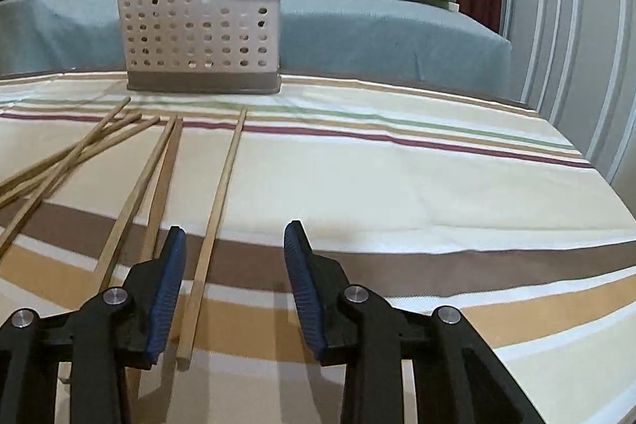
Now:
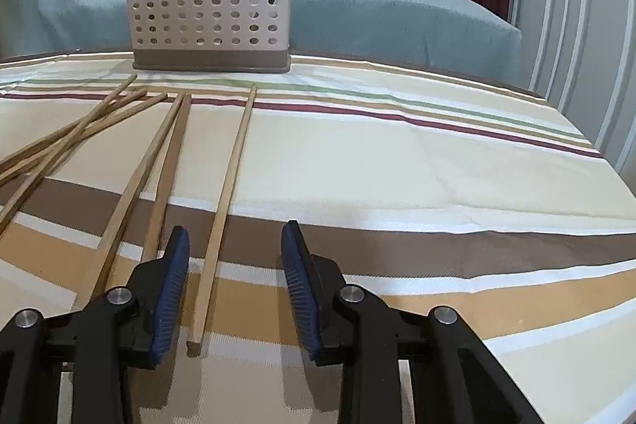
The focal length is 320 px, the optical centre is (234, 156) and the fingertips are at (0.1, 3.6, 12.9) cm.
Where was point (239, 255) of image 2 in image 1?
[227, 278]
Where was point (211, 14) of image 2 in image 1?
[202, 37]
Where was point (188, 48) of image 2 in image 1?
[180, 70]
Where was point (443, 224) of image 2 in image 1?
[422, 245]
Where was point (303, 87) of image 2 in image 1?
[292, 109]
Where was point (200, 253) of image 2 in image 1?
[189, 275]
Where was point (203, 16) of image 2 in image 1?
[194, 39]
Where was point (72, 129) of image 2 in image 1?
[68, 152]
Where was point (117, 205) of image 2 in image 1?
[112, 229]
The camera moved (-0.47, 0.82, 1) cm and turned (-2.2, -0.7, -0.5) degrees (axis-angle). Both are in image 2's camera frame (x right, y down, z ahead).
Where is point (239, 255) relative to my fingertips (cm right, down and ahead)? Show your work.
Match in image 1: (227, 278)
Lens distortion: small
Corrected for the turn = (227, 278) rotated by (2.2, 0.7, 0.5) degrees = (230, 264)
Disparity in x = 230 − 239 = -9 px, too small to triangulate
Depth by eye ≈ 13.7 cm
Right of the camera ≈ 0.2 cm
Down from the camera ≈ 4.4 cm
Offset = (right, down, depth) − fingertips = (0.2, 4.4, 13.7) − (0.1, 3.6, 12.9) = (0.1, 0.8, 0.8) cm
Between the fingers? maybe
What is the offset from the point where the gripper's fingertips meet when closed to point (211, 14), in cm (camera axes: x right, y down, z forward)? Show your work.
Match in image 1: (202, 37)
Lens distortion: small
Corrected for the turn = (202, 37) rotated by (2.2, 0.7, 0.5) degrees = (207, 23)
Disparity in y = 23 − 14 = 9 px, too small to triangulate
Depth by eye ≈ 31.0 cm
Right of the camera ≈ -2.4 cm
Down from the camera ≈ -14.8 cm
Offset = (right, down, depth) − fingertips = (-2.4, -14.8, 31.0) − (0.1, 3.6, 12.9) = (-2.5, -18.4, 18.1) cm
Between the fingers? no
